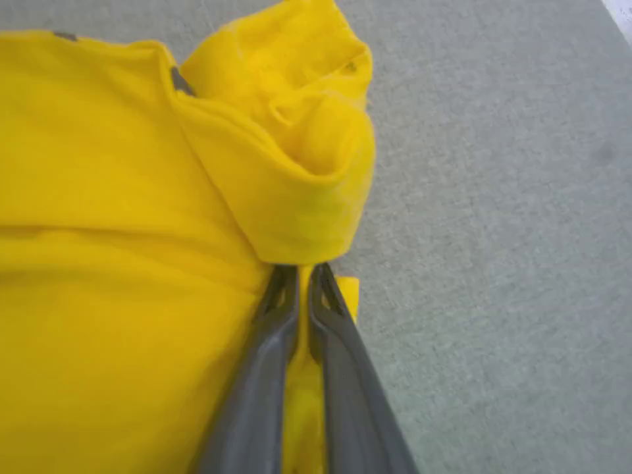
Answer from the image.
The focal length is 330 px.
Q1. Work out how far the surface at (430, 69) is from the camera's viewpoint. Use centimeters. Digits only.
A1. 14.5

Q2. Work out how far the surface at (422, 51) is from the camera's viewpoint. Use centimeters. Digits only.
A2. 14.7

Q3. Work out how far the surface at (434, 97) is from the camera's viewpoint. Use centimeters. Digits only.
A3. 14.2

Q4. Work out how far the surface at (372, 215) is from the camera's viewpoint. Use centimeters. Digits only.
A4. 12.3

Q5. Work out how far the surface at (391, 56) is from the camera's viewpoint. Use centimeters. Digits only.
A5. 14.2

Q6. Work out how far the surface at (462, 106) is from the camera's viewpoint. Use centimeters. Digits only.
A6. 14.1

